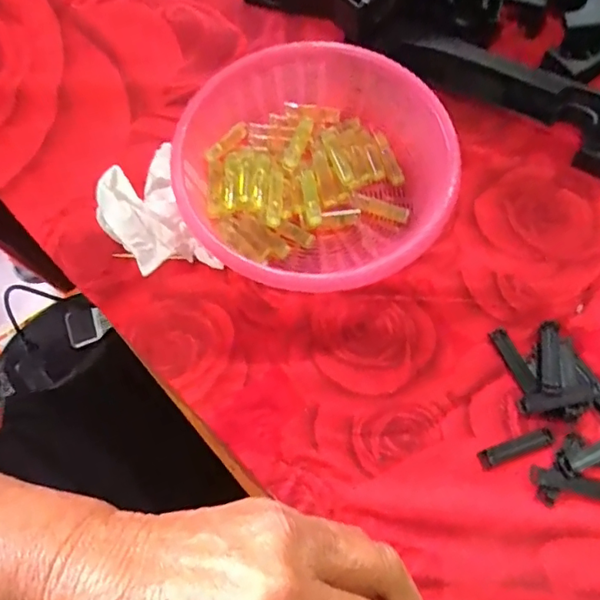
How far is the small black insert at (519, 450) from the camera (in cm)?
29.8
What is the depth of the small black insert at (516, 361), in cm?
31.6
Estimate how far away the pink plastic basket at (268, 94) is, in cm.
33.4
